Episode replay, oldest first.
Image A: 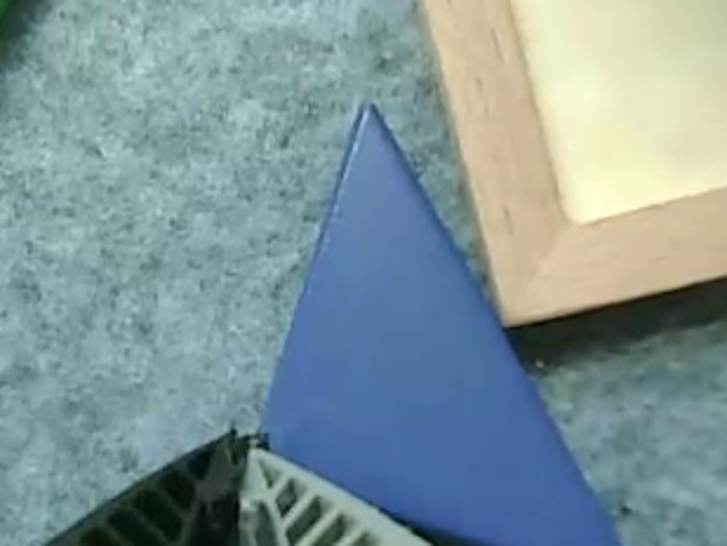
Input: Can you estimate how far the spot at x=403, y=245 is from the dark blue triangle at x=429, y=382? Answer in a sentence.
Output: In the real scene, the dark blue triangle at x=429, y=382 and the spot at x=403, y=245 are separated by 1.7 cm, point to point.
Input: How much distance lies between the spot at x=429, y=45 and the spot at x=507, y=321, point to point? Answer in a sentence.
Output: Measured point to point, the spot at x=429, y=45 and the spot at x=507, y=321 are 3.6 cm apart.
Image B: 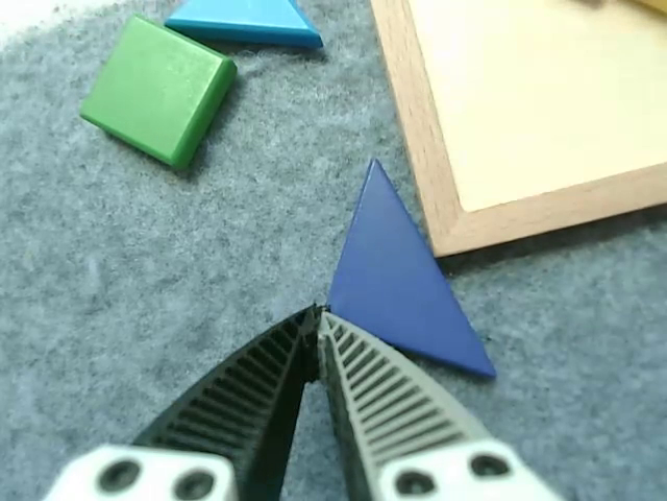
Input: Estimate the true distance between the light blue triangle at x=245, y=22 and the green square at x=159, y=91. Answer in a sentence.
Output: The real-world distance between the light blue triangle at x=245, y=22 and the green square at x=159, y=91 is approximately 3.1 cm.
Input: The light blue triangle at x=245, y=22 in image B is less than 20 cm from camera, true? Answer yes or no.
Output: Yes.
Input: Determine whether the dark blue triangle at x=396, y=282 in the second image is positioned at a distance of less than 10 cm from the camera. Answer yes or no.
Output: No.
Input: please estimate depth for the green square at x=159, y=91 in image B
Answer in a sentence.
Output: Along the camera's viewing axis, the green square at x=159, y=91 in image B is 13.6 cm out.
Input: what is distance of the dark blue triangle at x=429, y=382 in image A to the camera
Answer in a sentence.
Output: In camera coordinates, the dark blue triangle at x=429, y=382 in image A has a depth of 12.5 cm.
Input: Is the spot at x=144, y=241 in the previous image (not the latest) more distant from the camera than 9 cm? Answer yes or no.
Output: Yes.
